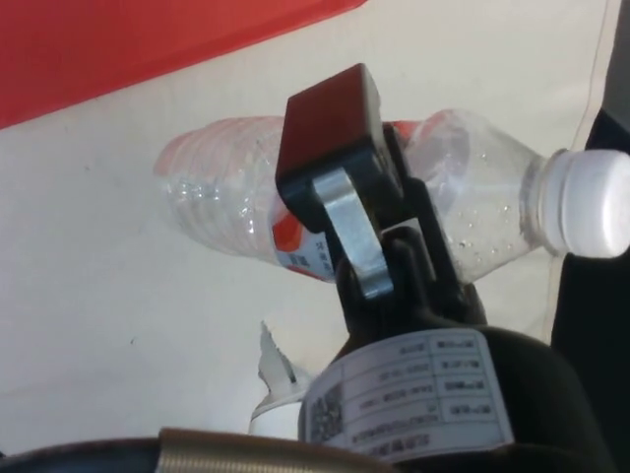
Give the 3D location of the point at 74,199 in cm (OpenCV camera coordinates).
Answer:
(-22.2, -4.4, 55.1)

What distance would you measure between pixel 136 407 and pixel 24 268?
0.286 meters

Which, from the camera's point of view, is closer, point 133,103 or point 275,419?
point 133,103

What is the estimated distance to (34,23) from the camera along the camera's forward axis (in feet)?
1.437

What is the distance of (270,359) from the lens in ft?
2.655

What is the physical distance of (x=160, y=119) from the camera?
1.714ft

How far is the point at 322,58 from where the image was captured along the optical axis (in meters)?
0.528

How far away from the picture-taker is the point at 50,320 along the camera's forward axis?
64.5cm

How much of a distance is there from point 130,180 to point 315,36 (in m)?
0.212

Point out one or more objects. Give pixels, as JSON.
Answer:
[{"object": "bottle", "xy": [225, 201]}]

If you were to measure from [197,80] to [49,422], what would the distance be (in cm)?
50.1

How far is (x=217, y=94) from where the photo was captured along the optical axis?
0.521 m

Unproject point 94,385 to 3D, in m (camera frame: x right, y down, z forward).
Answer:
(-0.272, 0.170, 0.739)

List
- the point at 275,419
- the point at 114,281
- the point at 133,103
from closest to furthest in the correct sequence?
1. the point at 133,103
2. the point at 114,281
3. the point at 275,419

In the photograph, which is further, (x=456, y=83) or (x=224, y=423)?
(x=224, y=423)

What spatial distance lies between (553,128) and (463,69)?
15.5 cm

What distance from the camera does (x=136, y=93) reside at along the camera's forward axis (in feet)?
1.639

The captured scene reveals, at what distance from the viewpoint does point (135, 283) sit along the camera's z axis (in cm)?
64.4
